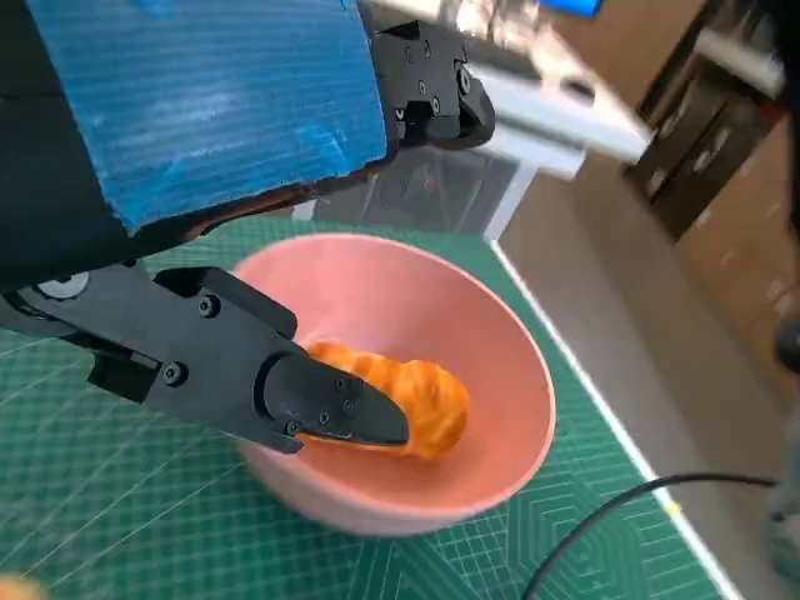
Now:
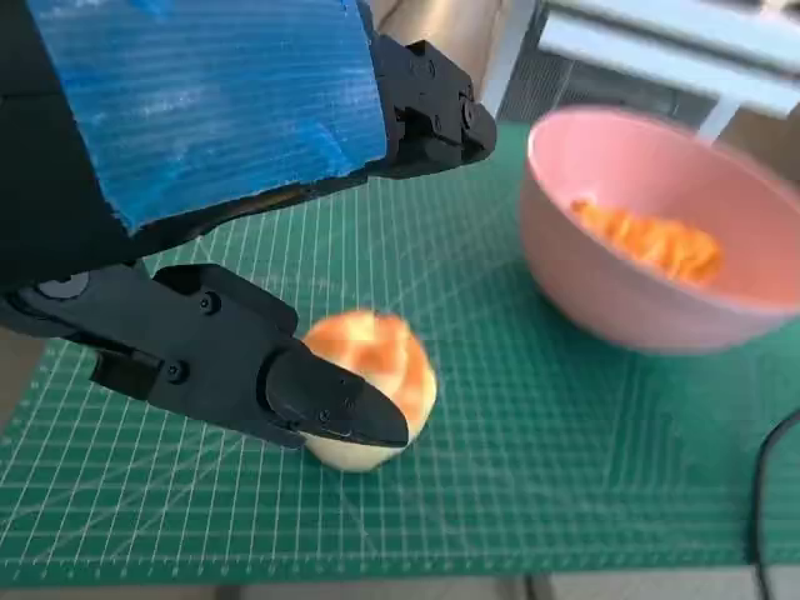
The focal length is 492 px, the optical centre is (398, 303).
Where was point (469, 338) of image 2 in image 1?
[188, 526]
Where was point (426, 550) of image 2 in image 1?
out of view
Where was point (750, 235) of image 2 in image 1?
[497, 368]
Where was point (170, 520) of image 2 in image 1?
out of view
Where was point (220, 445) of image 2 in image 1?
out of view
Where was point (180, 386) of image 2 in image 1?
on the gripper
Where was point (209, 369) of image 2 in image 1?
on the gripper
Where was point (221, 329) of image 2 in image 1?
on the gripper
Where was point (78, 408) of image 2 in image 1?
out of view
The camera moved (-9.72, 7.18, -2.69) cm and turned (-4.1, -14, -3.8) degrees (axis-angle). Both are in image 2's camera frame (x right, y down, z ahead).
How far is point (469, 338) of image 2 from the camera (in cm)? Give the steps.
Same point in image 1: (188, 526)
Lens distortion: small
Corrected for the turn = (188, 526) rotated by (4.1, 14, 3.8) degrees = (311, 462)
Shift in x = 311 - 469 = -158 px
Pixels from centre = 311 - 398 = -87 px
Depth = (focal length * move right - pixels from centre * move ahead) / shift = (492 * (-9.72) - (-87) * (-2.69)) / (-158) = (-4782.24 - 234.03) / (-158) = -5016.27 / (-158) = 31.7 cm
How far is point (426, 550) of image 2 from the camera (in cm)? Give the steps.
Same point in image 1: out of view, so can't triangulate
Depth ≈ 22.2 cm
